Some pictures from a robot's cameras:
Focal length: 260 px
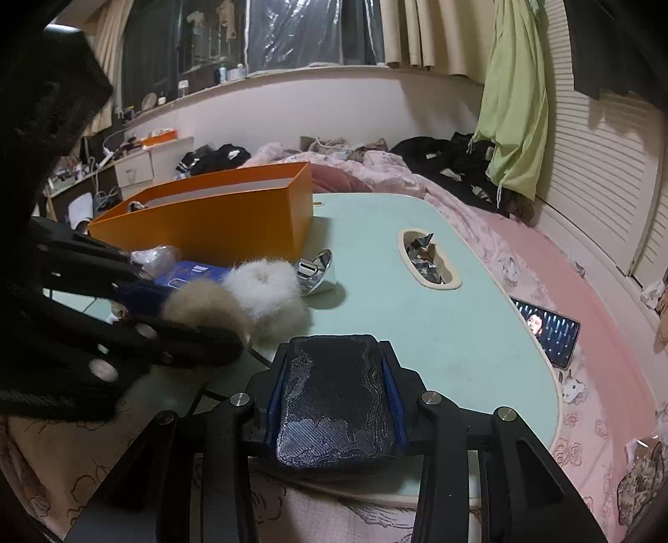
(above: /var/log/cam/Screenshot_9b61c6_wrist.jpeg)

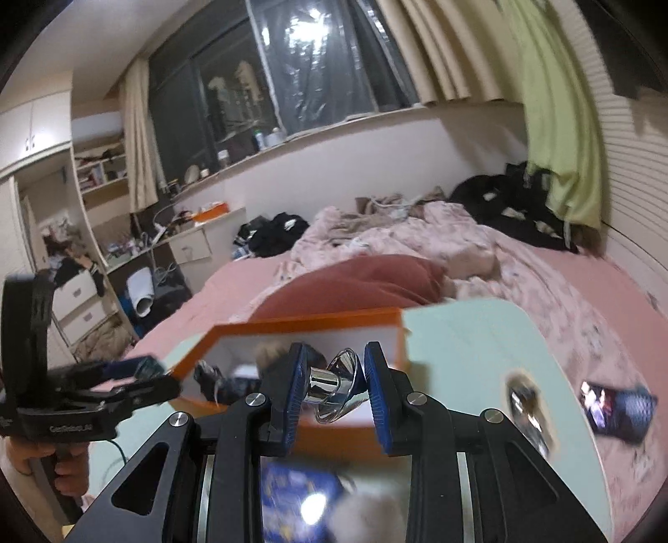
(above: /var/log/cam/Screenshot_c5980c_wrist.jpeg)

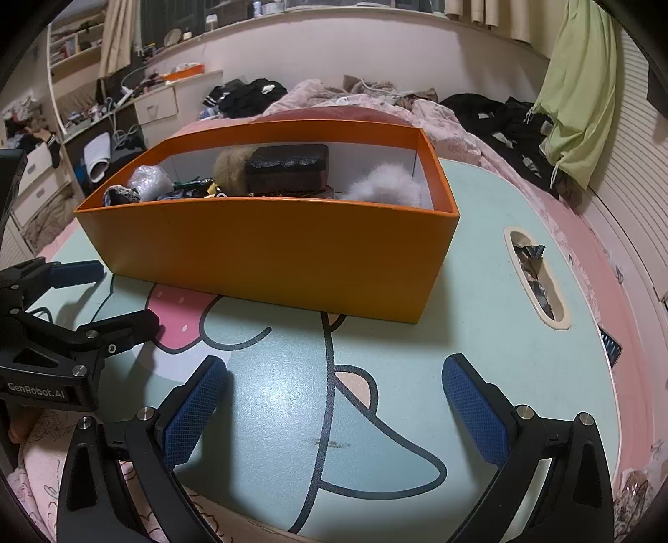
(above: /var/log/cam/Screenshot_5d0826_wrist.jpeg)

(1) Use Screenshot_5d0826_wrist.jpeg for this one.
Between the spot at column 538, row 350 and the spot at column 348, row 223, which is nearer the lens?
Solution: spot at column 348, row 223
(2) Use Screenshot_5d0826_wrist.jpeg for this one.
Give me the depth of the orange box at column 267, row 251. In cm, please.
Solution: 10.9
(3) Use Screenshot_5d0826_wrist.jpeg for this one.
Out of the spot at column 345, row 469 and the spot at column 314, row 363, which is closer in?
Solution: spot at column 345, row 469
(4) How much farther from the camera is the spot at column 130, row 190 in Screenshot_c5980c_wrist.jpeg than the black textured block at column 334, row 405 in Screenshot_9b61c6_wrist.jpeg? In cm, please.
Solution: 140.0
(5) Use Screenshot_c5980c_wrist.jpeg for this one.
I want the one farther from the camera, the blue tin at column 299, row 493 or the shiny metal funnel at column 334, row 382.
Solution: blue tin
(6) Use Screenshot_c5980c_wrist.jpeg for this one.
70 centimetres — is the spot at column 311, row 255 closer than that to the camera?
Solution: No
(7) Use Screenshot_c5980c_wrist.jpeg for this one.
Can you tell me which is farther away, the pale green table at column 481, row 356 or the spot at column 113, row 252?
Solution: spot at column 113, row 252
